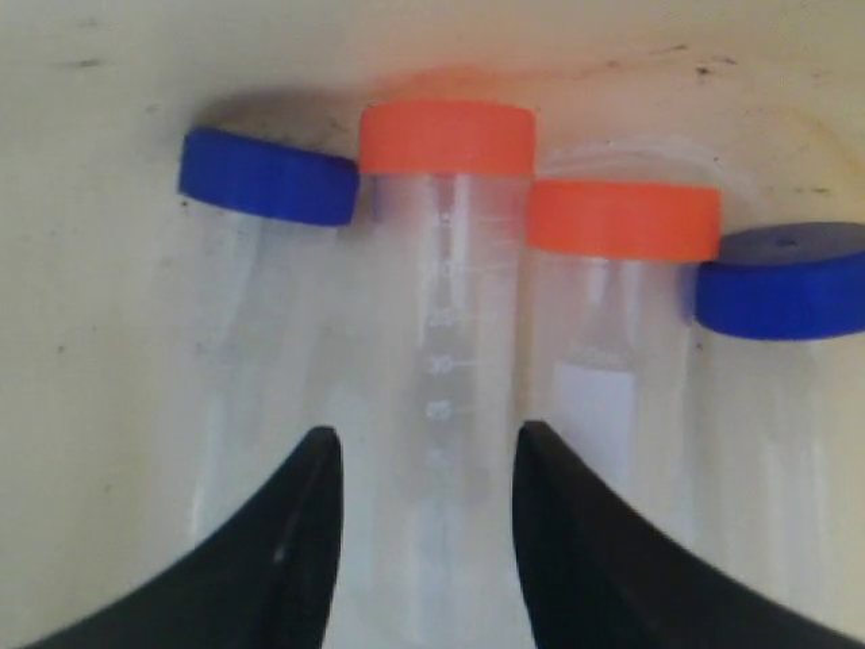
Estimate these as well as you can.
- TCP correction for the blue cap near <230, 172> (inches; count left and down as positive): 1.3, -2.0
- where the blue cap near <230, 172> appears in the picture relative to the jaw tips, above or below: above
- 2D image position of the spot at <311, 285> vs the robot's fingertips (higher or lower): higher
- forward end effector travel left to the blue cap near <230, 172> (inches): 0.6
